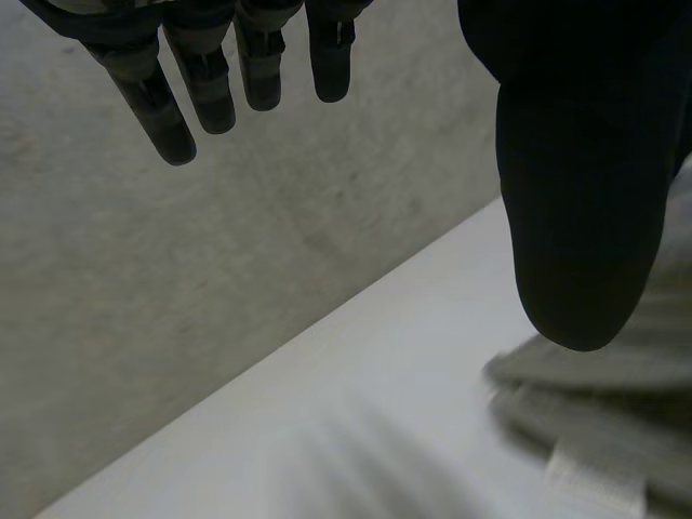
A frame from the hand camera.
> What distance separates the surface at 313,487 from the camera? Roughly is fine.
I'd say 31 centimeters.
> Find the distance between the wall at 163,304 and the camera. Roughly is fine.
Estimated at 59 centimeters.
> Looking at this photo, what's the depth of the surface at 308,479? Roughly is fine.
32 centimeters.
